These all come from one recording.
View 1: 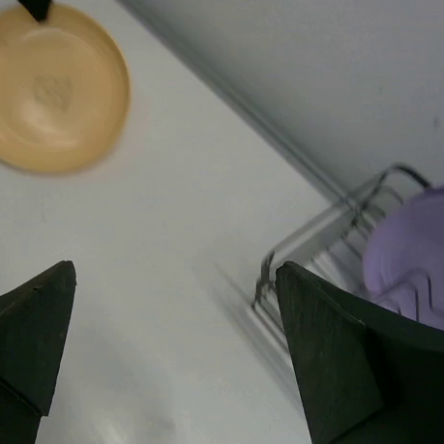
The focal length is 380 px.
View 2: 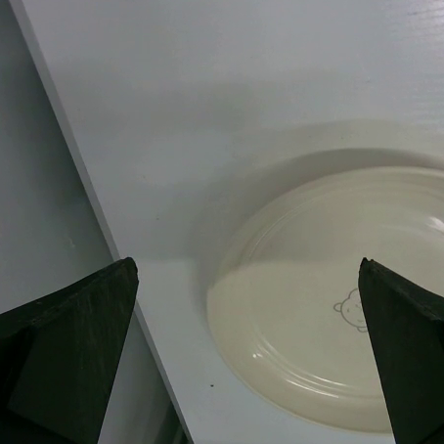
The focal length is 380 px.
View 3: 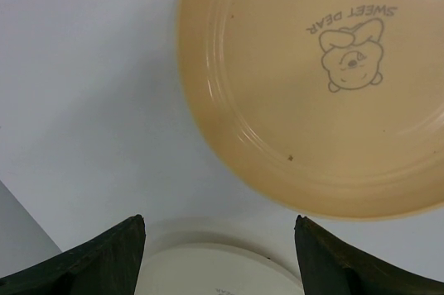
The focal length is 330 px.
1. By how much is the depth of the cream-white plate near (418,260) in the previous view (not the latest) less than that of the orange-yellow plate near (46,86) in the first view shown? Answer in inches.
9.9 inches
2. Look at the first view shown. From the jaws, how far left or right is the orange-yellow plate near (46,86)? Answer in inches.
left by 6.4 inches
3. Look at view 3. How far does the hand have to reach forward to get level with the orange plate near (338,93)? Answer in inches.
3.3 inches
